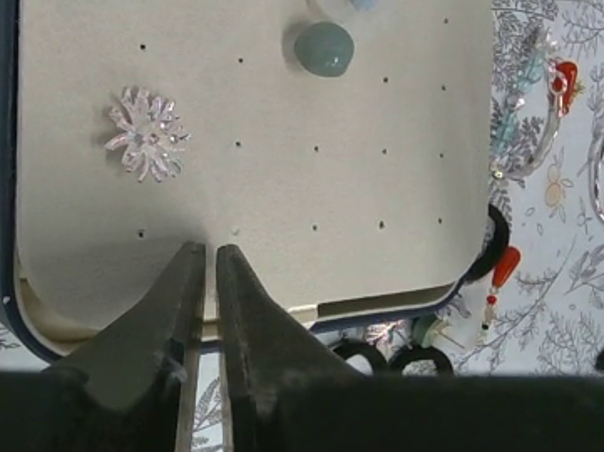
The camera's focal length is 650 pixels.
In image coordinates, is the grey-blue bead located right or left of the sparkly flower?
Right
Assuming the sparkly flower stays put, should the grey-blue bead be carried down or up in the picture to reach it?
Down
